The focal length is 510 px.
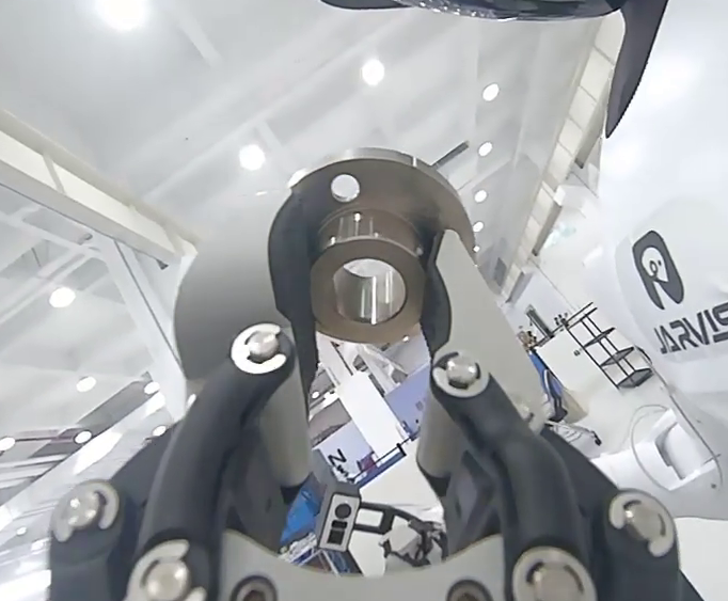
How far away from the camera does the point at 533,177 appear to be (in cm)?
896.7

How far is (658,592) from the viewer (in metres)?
0.069

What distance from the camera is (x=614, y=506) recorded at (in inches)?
3.02

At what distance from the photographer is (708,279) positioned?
180mm

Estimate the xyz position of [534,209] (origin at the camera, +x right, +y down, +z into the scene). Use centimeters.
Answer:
(311.8, -165.4, 923.6)

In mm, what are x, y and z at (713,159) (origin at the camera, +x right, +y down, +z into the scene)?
(120, -48, 168)

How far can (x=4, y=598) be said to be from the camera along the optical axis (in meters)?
7.275

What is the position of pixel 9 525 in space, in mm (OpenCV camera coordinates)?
(-5362, 3411, 7774)

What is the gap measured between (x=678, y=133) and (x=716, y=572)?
9.500 ft

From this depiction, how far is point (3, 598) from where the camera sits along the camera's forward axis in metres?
7.285

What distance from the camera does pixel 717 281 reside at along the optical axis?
0.176 m

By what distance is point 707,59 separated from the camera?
0.170 m

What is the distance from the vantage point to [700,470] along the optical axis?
1.807 ft
